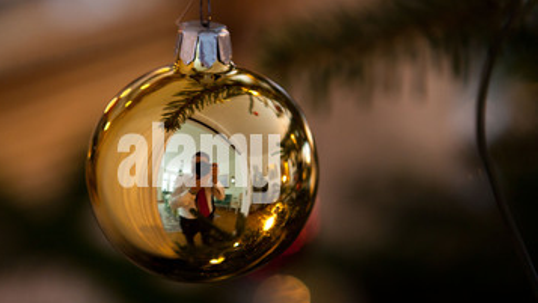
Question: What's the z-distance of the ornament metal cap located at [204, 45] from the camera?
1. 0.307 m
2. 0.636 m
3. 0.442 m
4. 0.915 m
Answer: 1

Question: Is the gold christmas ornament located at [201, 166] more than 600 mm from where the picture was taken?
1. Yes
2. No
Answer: 2

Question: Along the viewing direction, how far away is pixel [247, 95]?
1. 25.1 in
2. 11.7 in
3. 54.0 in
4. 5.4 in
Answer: 2

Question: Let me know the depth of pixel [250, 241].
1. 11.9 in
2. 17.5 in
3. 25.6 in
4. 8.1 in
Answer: 1

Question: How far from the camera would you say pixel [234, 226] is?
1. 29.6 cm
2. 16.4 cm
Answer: 1

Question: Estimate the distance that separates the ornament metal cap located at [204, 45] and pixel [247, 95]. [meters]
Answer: 0.020 m

